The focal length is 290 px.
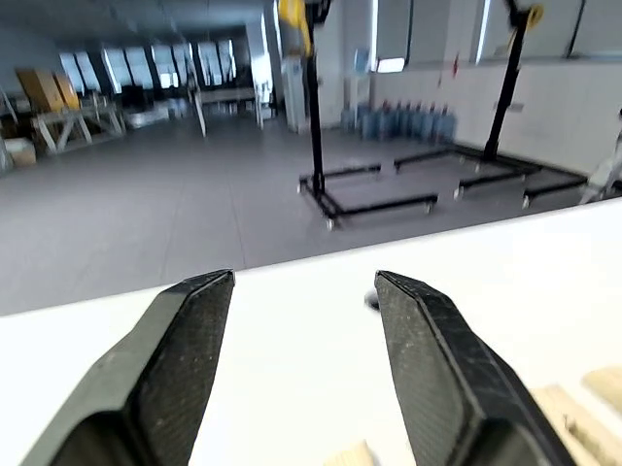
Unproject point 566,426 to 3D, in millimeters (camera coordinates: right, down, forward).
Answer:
(189, 128, 216)

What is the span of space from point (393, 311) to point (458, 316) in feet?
0.069

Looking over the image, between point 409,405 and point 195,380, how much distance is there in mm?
52

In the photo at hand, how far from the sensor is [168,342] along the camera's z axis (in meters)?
0.061

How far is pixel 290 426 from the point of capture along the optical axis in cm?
25.9

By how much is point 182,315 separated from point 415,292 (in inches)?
2.22

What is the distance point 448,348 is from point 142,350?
6.0cm

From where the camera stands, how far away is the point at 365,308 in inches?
14.79

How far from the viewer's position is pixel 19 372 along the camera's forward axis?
1.070ft

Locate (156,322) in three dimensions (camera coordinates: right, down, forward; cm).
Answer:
(-3.4, 1.5, 6.5)

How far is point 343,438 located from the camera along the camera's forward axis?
0.248 meters

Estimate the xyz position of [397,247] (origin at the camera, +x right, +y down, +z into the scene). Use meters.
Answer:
(0.145, -0.012, 0.489)

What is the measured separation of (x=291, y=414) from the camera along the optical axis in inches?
10.59

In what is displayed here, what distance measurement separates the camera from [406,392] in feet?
0.244

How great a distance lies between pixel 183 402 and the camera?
66 millimetres

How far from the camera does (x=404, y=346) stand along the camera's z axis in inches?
2.99

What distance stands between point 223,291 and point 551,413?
0.273m
